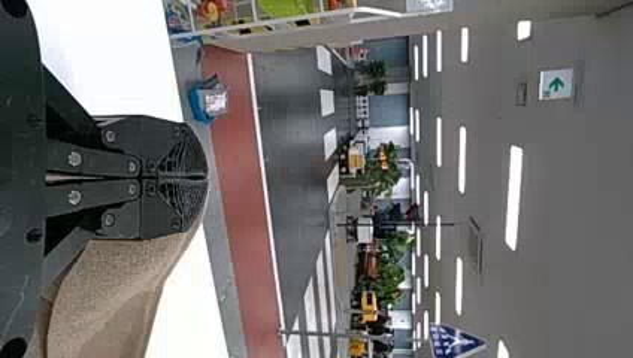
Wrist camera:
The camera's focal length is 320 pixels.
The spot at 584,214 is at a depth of 2.57 metres.
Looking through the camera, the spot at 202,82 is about 2.01 metres away.
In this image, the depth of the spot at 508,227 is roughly 4.00 metres.
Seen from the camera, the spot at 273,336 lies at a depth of 3.28 metres.
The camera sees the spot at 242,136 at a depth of 2.74 metres.
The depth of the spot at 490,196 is 4.75 metres.
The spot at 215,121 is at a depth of 2.31 metres.
